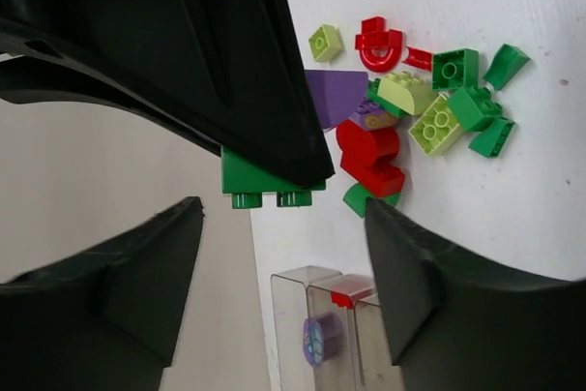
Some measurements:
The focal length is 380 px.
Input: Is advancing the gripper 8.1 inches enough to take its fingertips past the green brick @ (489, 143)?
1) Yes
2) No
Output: 1)
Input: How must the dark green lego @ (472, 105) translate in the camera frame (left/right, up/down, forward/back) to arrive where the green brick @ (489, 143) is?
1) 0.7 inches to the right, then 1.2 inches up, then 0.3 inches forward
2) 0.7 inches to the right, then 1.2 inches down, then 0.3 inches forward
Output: 2)
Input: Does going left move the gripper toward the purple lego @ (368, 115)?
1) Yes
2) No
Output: 2)
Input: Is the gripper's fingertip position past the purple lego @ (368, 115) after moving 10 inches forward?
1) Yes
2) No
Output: 1)
